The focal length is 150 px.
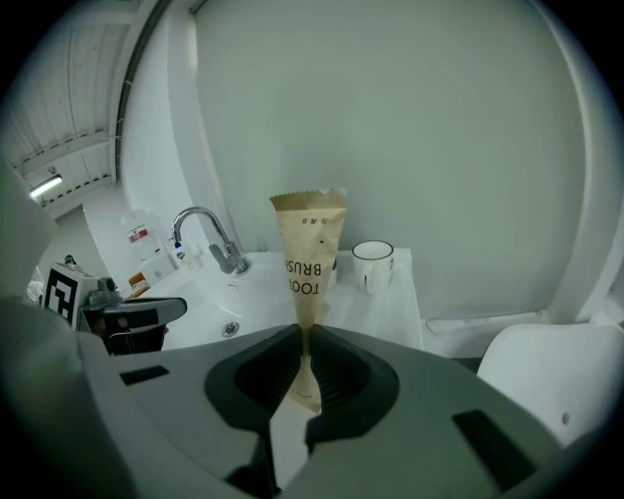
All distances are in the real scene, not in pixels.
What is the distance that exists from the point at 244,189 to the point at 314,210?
62.8cm

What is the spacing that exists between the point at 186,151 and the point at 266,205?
46.9 cm

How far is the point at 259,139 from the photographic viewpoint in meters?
0.469

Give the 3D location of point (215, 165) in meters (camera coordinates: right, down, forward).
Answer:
(-0.463, -0.409, 0.607)

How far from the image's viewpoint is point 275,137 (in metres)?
0.446

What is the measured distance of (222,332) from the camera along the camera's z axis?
0.439 metres

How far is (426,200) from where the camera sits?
1.171ft

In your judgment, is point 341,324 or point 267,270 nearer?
point 341,324

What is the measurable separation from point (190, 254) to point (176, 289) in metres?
0.183

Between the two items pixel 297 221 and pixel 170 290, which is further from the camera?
pixel 170 290

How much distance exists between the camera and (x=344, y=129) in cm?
36.0

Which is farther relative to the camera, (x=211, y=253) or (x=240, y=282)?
(x=240, y=282)

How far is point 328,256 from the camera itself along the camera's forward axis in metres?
0.097

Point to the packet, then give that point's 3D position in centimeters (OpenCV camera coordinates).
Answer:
(310, 254), at (-0.1, 0.3, 9.6)

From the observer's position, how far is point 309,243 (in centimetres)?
9.6

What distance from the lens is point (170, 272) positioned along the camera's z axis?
111.4cm

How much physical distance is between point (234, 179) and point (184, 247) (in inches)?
15.72

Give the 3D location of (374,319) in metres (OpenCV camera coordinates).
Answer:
(0.112, 0.124, 0.245)
